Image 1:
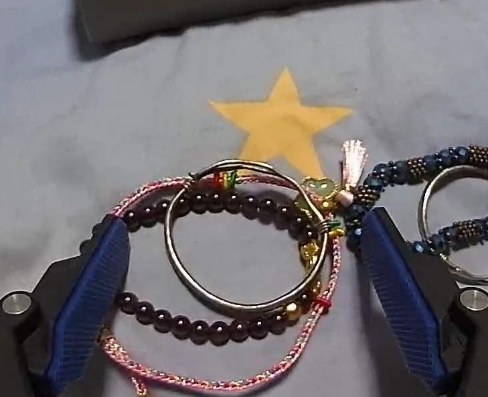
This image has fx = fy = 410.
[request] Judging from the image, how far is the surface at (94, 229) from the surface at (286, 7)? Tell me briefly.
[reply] Somewhere around 14 centimetres.
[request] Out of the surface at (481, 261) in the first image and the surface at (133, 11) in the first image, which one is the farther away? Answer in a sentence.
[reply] The surface at (133, 11) in the first image is more distant.
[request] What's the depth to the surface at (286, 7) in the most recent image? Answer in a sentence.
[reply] That's 19 centimetres.
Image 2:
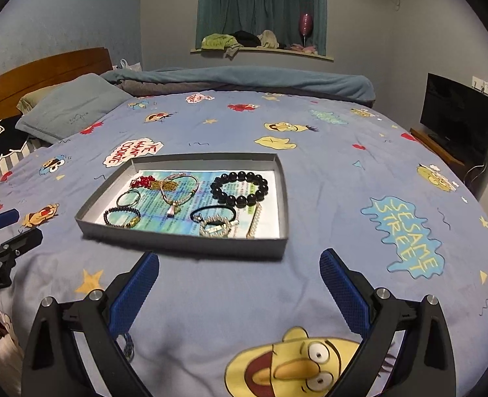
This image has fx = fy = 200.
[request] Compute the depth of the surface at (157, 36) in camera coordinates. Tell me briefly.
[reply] 165 centimetres or so.
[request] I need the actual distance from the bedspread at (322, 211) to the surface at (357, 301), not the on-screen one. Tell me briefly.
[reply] approx 22 centimetres
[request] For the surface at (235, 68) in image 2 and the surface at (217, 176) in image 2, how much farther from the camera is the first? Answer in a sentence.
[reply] I'd say 69 centimetres.
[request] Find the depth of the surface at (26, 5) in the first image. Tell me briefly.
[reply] Roughly 21 centimetres.
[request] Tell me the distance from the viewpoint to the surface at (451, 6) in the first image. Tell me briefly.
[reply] Approximately 19 centimetres.
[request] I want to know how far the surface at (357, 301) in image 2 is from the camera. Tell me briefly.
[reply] Roughly 7 centimetres from the viewpoint.
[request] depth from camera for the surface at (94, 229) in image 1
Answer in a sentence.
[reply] It's roughly 12 centimetres from the lens.
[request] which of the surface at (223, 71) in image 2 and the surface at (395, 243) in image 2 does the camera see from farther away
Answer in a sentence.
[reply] The surface at (223, 71) in image 2 lies farther out.
